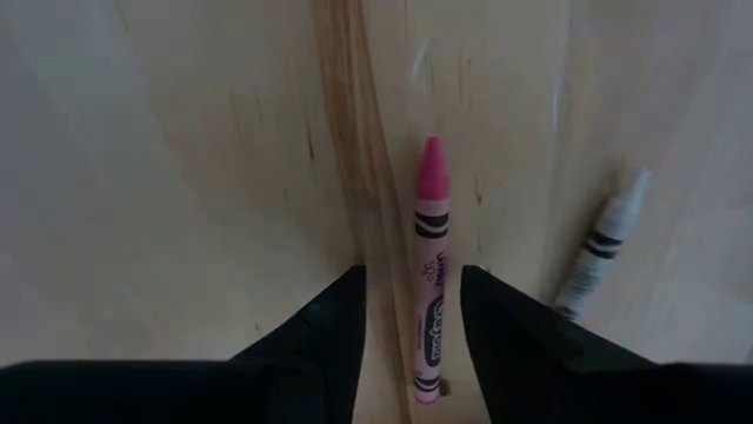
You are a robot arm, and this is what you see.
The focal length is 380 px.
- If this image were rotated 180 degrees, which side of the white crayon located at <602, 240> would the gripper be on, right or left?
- right
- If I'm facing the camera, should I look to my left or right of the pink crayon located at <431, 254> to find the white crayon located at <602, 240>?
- left
